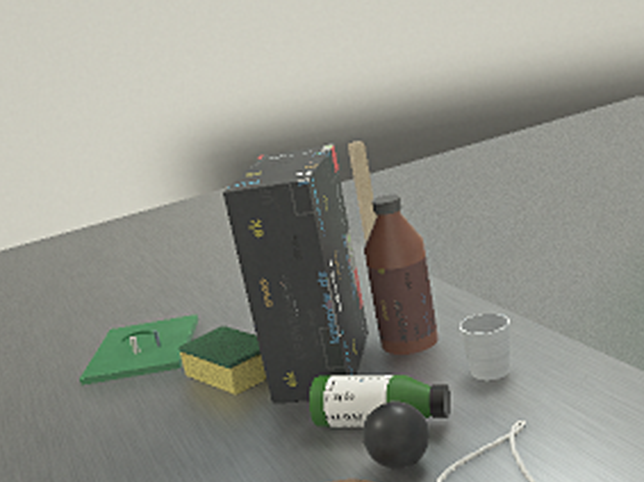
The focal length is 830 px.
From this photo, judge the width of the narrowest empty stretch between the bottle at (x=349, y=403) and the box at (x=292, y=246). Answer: around 0.9 inches
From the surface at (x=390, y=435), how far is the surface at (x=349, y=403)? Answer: around 3.5 inches
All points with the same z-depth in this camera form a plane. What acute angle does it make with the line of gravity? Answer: around 17 deg
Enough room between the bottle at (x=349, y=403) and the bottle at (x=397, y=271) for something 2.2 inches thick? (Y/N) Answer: Y
